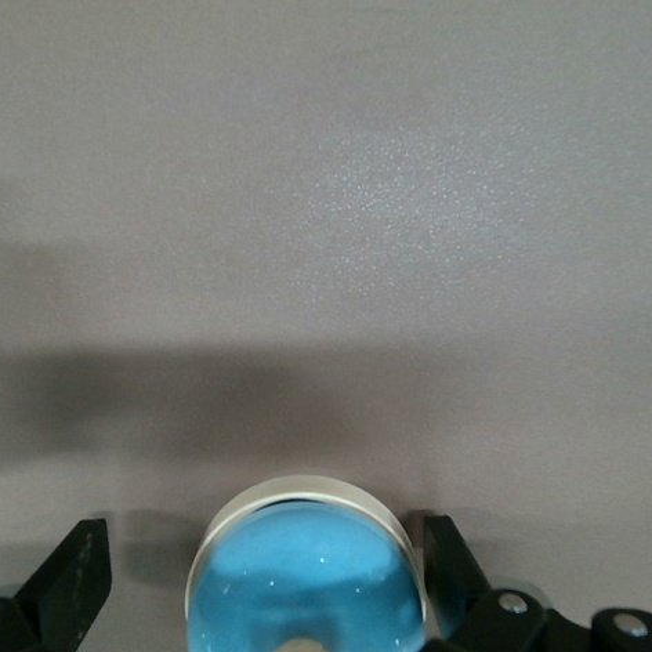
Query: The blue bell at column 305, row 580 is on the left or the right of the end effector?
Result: right
